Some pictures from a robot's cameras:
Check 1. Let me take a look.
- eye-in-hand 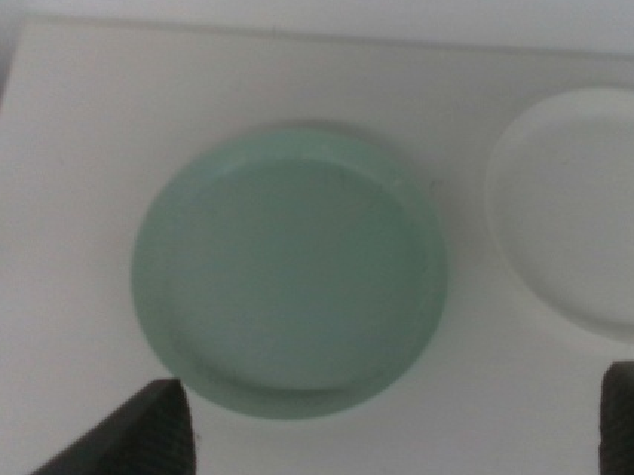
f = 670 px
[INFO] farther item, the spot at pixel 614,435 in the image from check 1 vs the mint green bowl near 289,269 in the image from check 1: the mint green bowl near 289,269 in the image from check 1
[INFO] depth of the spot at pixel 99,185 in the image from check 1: 0.455 m
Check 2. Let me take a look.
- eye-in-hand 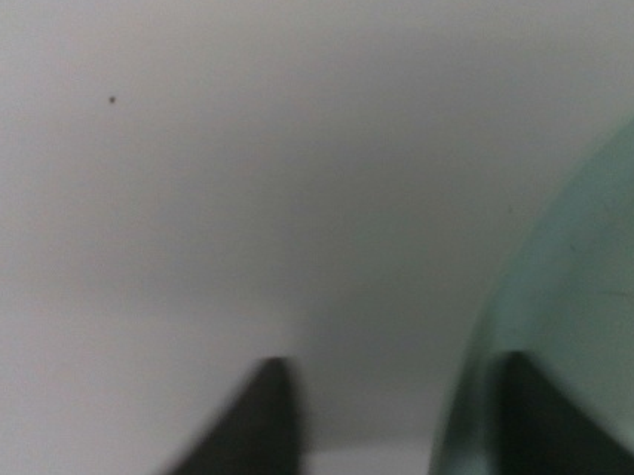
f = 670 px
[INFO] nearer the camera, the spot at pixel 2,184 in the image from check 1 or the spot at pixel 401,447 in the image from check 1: the spot at pixel 401,447 in the image from check 1
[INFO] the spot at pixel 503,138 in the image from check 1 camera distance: 0.472 m
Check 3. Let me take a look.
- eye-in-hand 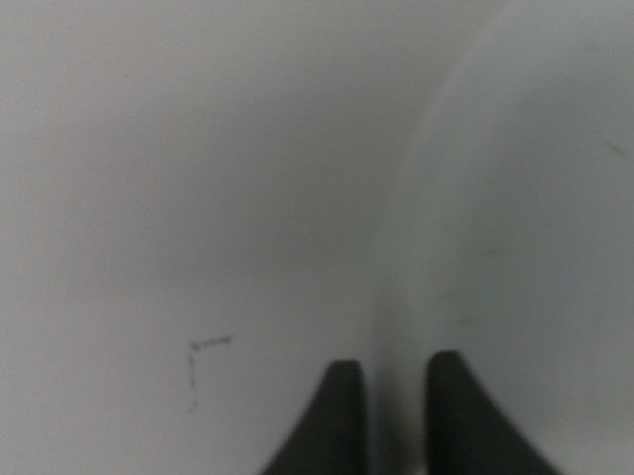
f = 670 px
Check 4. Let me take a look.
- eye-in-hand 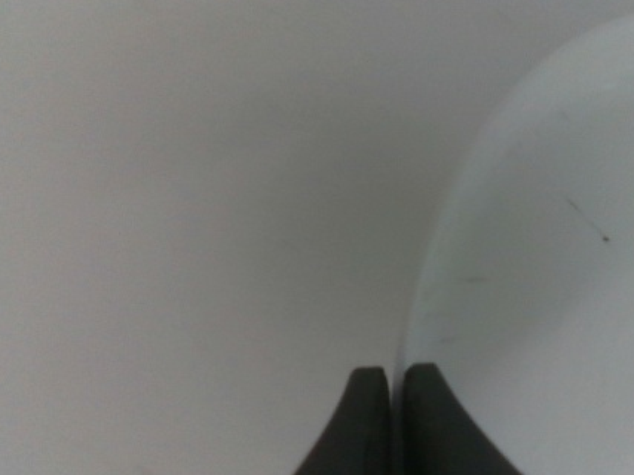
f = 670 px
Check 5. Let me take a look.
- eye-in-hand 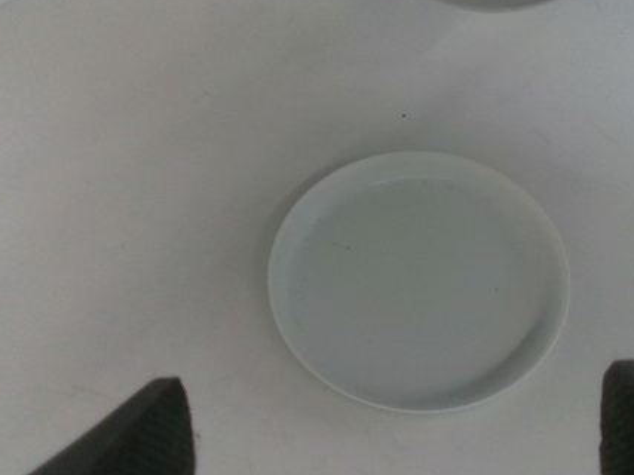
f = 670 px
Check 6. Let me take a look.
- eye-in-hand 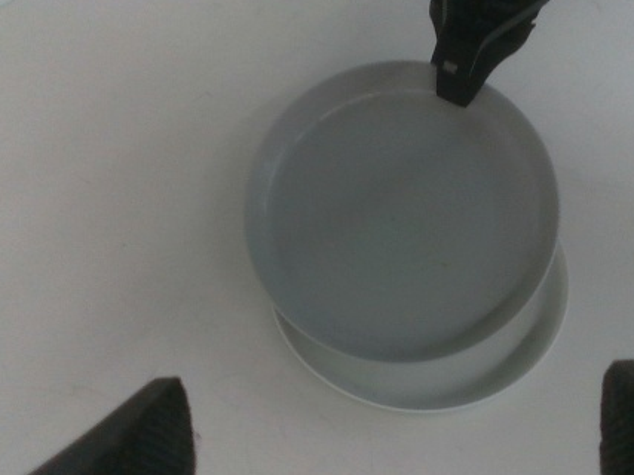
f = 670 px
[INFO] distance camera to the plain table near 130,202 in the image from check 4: 0.285 m
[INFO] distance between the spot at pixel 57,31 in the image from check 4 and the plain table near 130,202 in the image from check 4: 0.087 m
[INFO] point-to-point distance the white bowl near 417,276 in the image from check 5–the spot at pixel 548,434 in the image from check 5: 0.126 m
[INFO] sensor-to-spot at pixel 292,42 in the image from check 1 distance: 0.509 m
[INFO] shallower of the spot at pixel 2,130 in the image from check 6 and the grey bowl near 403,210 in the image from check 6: the grey bowl near 403,210 in the image from check 6
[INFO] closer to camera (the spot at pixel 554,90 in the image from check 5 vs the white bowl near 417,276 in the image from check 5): the white bowl near 417,276 in the image from check 5
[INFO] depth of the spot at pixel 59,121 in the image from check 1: 0.479 m
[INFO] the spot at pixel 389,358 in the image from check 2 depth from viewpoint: 0.129 m
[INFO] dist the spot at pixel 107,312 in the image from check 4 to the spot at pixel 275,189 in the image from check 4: 0.083 m
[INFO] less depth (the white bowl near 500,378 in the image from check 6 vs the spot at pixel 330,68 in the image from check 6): the white bowl near 500,378 in the image from check 6
